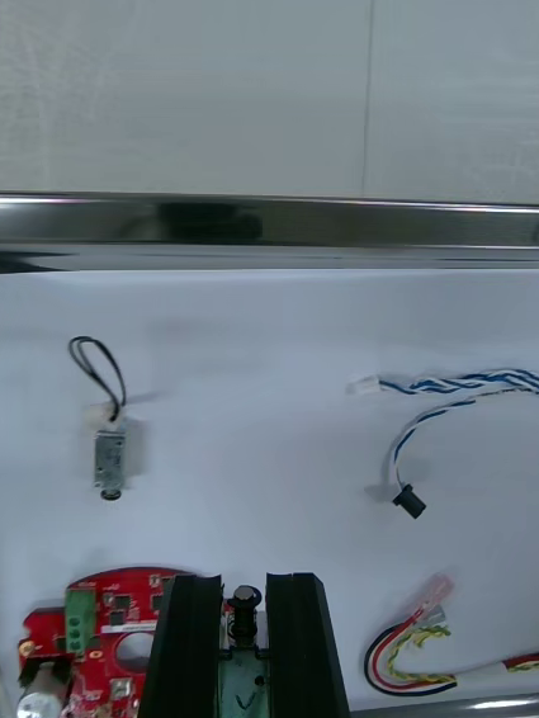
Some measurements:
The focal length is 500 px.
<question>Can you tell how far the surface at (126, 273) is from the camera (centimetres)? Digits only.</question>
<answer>15.0</answer>
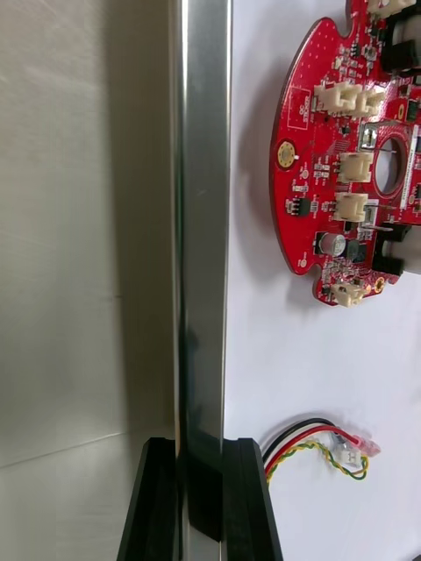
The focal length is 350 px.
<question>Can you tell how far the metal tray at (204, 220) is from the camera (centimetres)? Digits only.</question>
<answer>7.1</answer>
